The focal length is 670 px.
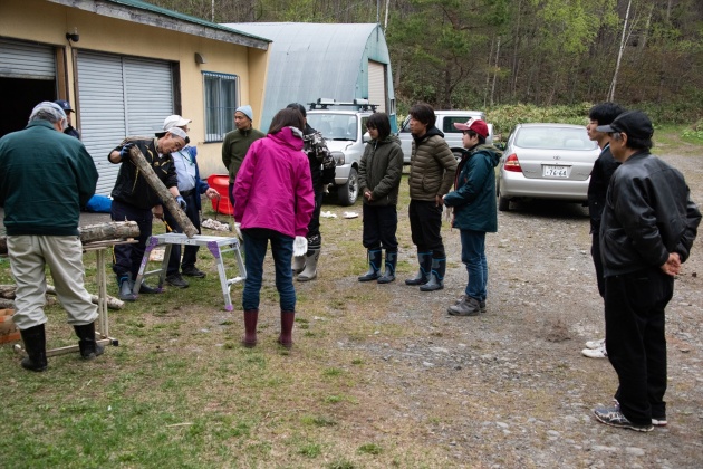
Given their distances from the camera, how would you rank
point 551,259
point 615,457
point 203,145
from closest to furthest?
point 615,457, point 551,259, point 203,145

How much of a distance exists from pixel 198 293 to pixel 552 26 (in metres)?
42.3

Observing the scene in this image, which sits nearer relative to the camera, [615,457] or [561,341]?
[615,457]

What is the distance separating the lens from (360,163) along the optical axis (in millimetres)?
7297

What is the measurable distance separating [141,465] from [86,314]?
1570mm

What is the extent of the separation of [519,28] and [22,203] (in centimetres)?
4358

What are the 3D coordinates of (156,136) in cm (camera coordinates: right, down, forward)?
(-188, -94, 641)

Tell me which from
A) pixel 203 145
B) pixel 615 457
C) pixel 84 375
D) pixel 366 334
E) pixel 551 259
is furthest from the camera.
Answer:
pixel 203 145

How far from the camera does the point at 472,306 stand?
6.24 meters

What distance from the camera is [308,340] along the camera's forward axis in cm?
537

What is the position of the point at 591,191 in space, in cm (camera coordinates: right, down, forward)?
(184, -33, 510)

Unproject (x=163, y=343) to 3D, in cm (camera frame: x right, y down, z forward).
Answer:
(-144, 83, 511)

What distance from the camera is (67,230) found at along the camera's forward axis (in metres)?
4.32

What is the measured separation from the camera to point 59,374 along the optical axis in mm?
4387

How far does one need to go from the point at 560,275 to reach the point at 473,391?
3911mm

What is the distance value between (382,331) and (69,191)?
9.00 ft

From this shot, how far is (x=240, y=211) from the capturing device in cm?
498

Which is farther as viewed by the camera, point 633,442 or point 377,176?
point 377,176

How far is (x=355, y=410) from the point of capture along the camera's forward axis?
4.05 metres

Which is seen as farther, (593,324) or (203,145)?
(203,145)

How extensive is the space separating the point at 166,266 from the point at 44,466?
11.2ft

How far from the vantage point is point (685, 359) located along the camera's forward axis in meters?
5.23

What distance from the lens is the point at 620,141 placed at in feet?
12.5
